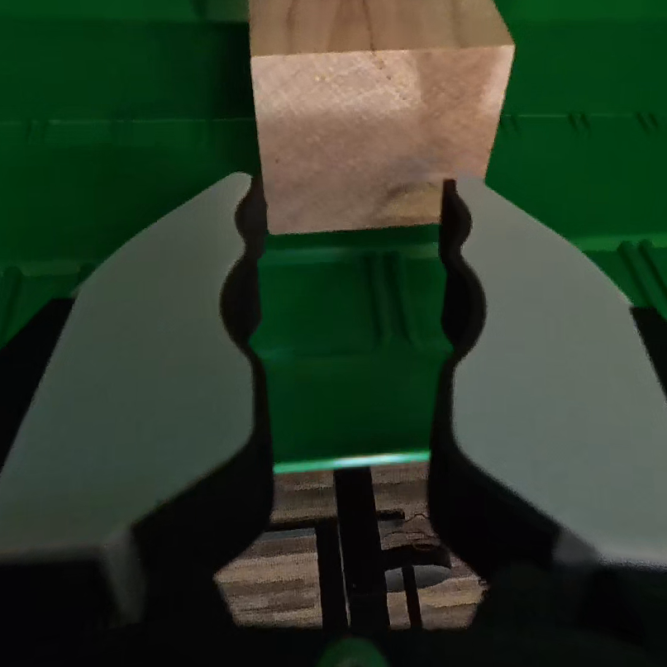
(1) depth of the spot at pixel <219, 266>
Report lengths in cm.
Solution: 10.1
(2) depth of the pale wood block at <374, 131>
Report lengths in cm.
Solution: 13.1
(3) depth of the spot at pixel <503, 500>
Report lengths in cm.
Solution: 7.2
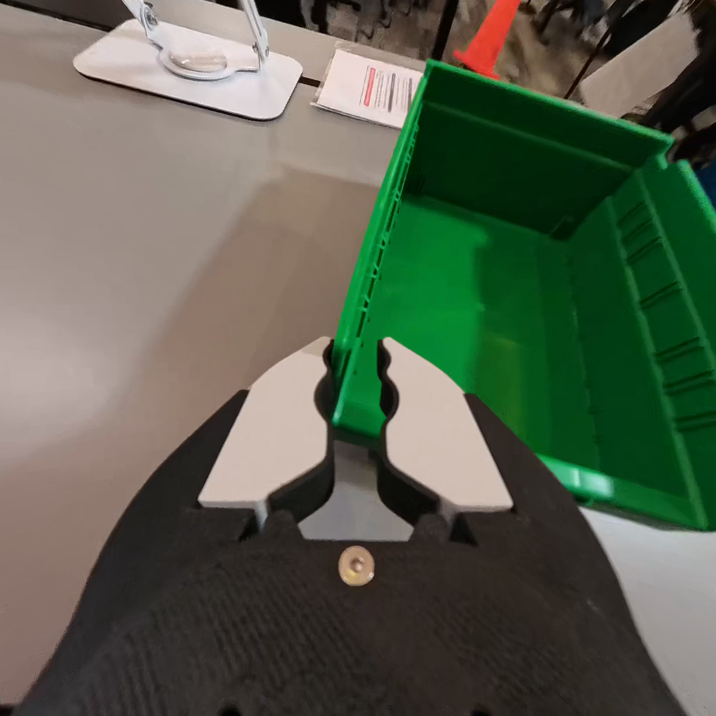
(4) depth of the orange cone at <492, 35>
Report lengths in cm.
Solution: 206.2
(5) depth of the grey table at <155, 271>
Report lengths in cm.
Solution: 22.9
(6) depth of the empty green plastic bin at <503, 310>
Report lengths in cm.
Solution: 26.7
